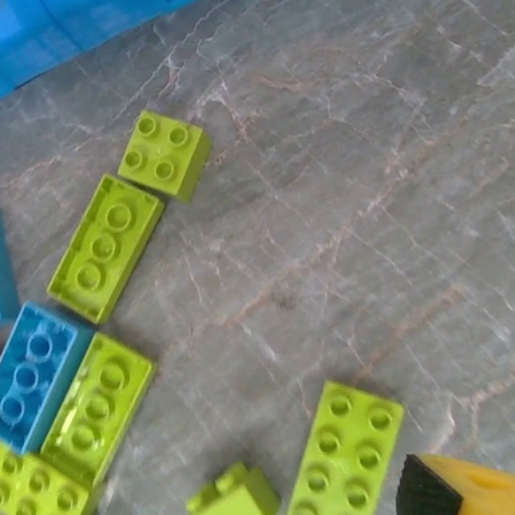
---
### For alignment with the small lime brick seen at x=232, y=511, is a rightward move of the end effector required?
yes

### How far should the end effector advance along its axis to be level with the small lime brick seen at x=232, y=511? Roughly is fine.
3 inches

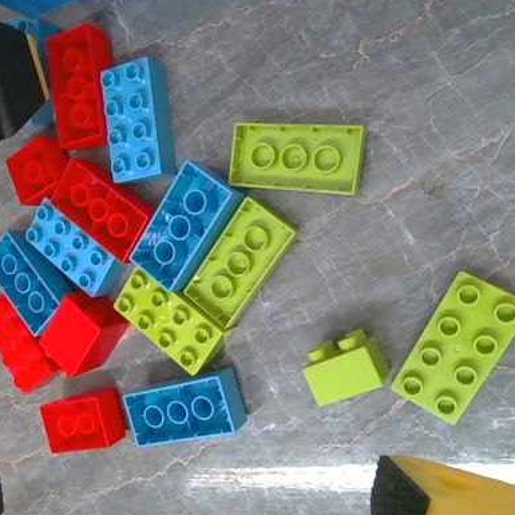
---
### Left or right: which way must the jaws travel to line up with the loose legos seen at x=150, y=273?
left

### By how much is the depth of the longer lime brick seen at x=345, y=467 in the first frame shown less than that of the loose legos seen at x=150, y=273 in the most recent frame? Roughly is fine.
3 inches

